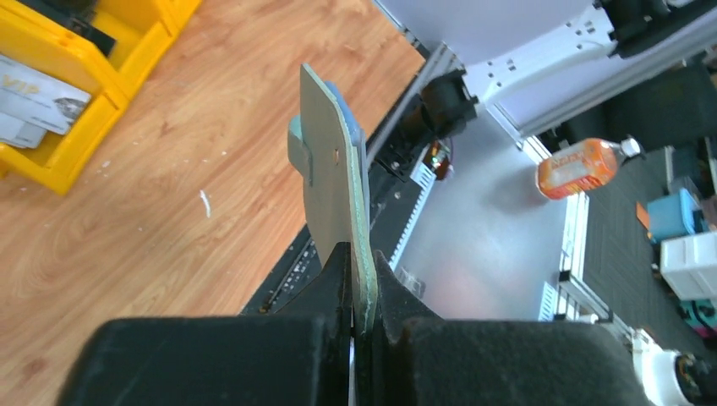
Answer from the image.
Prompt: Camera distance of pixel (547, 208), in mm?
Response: Pixel (547, 208) sits 860 millimetres from the camera.

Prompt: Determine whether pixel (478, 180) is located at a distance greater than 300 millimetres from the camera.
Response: Yes.

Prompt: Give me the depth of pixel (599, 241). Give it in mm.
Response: In this image, the depth of pixel (599, 241) is roughly 2707 millimetres.

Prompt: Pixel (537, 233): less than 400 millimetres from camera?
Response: No.

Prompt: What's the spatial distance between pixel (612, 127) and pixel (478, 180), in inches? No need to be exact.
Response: The straight-line distance between pixel (612, 127) and pixel (478, 180) is 79 inches.

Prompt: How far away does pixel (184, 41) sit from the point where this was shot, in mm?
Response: From the lens, pixel (184, 41) is about 476 millimetres away.

